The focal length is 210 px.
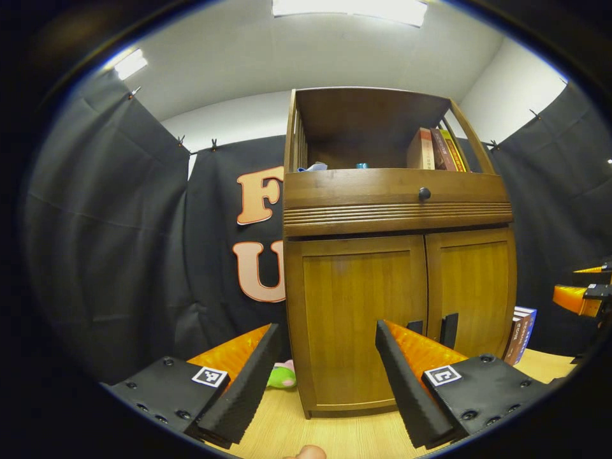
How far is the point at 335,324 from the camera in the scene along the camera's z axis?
0.352m

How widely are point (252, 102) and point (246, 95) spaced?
40.5cm

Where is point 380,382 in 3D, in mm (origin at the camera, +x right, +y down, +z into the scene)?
(155, 390, 308)

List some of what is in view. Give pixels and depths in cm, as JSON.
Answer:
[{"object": "brown wooden double-door shoe cabinet", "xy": [396, 210], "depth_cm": 36.3}]

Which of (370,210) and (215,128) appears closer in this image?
(370,210)

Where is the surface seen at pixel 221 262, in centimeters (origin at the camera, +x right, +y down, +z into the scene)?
(-43.1, 18.9, 96.2)

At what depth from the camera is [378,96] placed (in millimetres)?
572

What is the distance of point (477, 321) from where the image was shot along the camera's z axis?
298mm

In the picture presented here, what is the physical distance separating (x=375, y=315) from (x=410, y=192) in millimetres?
286

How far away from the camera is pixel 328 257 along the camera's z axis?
1.226 feet

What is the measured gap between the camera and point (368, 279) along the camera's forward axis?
35.9cm

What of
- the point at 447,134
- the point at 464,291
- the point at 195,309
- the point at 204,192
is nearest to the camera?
the point at 464,291

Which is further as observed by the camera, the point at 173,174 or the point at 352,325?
the point at 173,174

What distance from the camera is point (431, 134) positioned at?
561mm

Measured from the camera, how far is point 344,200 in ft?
1.252

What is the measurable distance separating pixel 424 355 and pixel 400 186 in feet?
1.198

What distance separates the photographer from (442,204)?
1.160ft

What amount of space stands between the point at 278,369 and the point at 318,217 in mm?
686
